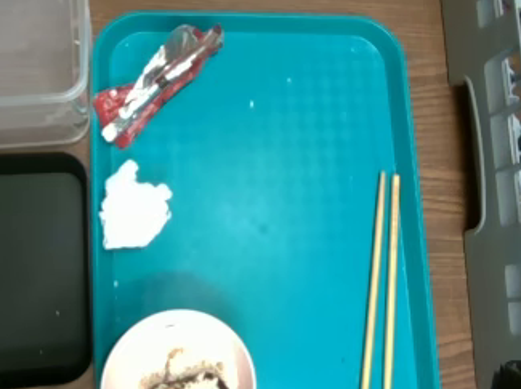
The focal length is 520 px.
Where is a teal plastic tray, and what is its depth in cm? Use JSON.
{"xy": [270, 144], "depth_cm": 49.7}
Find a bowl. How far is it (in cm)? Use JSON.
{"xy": [185, 330], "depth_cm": 43.3}
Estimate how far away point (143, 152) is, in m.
0.48
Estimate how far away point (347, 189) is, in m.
0.50
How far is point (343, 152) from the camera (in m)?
0.51
